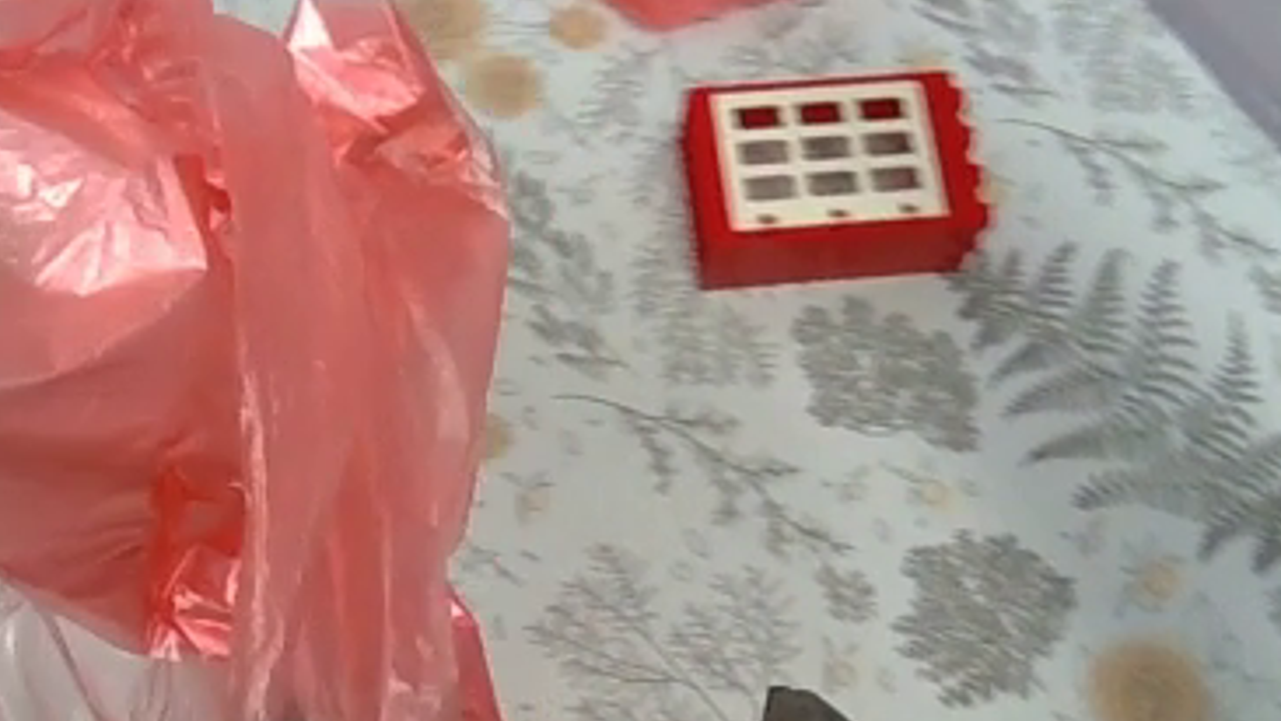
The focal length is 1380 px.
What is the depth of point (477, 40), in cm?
52.7
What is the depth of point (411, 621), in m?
0.131
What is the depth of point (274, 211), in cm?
11.9
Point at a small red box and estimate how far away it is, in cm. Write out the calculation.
Position in the image: (817, 176)
Endpoints: (689, 189), (975, 167)
Span in the image = sqrt((975 - 689)**2 + (189 - 167)**2) = 287 px
Physical span ~ 10.0 cm
Depth = focal length * physical span / span in the image = 1380 * 10.0 / 287 = 48.1 cm
